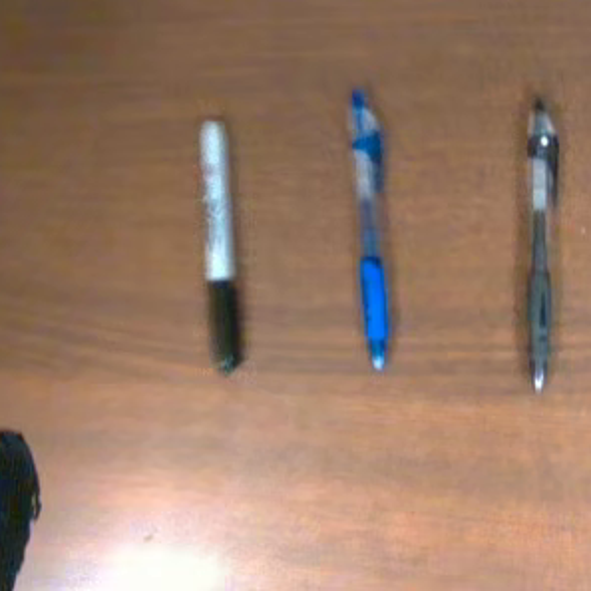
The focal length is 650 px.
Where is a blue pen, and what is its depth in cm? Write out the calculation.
Position in the image: (367, 136)
Endpoints: (364, 93), (380, 368)
Size in pixels = √((380 − 364)² + (368 − 93)²) = 275 px
Actual size ≈ 14.4 cm
Distance from the camera = focal length × actual size ÷ size in pixels = 650 × 14.4 ÷ 275 = 34.0 cm
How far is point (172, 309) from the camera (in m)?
0.359
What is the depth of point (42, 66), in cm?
39.1
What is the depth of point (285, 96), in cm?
35.6
